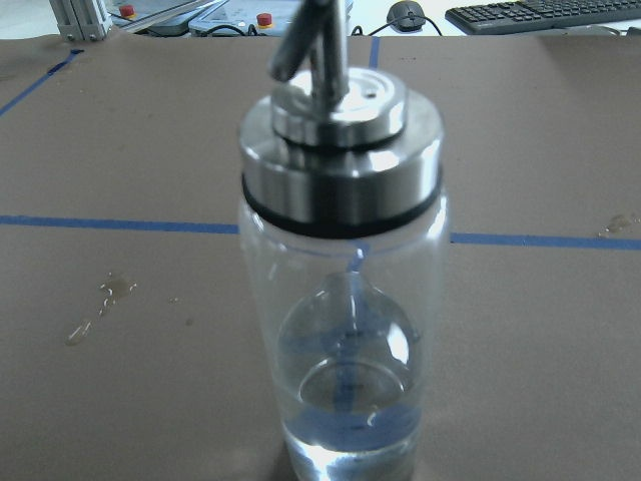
Question: Need depth of the point at [12, 150] from the camera.
A. 80.8 cm B. 44.0 cm C. 272.2 cm D. 148.3 cm
Answer: B

Question: Using depth, how far is the point at [240, 182] from the point at [12, 150]?
A. 94.9 cm B. 23.7 cm C. 47.4 cm
Answer: B

Question: is the point at [240, 182] more distant from the lens than the point at [246, 162]
A. Yes B. No
Answer: A

